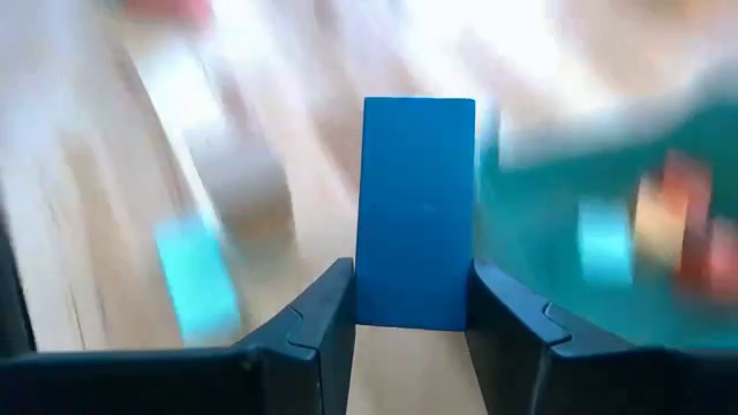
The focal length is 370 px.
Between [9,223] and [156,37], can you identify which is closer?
[9,223]

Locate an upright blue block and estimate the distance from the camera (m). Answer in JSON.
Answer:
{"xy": [418, 213], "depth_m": 0.095}

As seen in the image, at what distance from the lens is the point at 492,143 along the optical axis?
0.891ft

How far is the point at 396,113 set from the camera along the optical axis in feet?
0.320

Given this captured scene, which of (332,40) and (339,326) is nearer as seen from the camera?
(339,326)

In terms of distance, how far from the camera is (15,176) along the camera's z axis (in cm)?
21.8

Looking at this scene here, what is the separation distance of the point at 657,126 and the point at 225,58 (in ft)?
1.020

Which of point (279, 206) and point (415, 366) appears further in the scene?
point (279, 206)

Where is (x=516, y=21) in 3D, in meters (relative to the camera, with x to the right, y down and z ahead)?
(0.124, -0.166, 0.331)

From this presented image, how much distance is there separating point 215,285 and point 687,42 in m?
0.453

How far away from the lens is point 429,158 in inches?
3.78

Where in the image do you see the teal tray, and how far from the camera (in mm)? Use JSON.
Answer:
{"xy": [578, 218], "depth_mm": 227}

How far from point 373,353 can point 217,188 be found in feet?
0.445

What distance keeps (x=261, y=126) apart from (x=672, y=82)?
1.147ft

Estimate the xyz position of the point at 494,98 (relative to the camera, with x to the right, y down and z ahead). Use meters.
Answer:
(0.092, -0.085, 0.291)

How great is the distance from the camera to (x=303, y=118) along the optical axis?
10.25 inches

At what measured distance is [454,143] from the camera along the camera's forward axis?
96 millimetres

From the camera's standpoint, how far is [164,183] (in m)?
0.228

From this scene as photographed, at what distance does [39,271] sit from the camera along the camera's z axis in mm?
199
